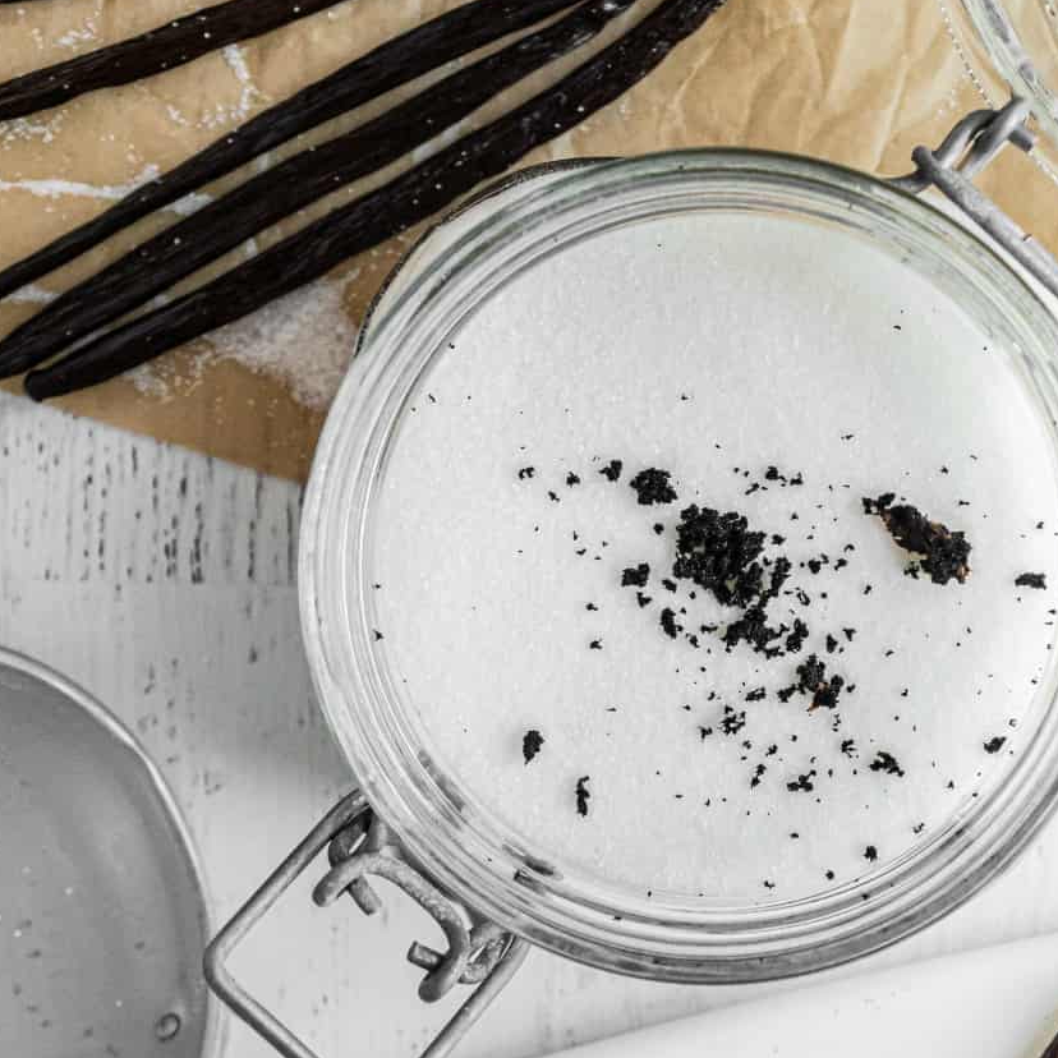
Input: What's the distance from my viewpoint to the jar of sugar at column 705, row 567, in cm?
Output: 32.2
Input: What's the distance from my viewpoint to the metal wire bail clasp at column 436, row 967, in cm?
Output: 33.8
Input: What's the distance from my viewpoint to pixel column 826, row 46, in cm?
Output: 37.1
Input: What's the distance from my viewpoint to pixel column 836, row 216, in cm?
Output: 33.1
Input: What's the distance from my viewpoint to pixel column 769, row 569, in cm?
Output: 32.5
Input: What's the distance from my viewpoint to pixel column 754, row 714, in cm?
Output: 32.8
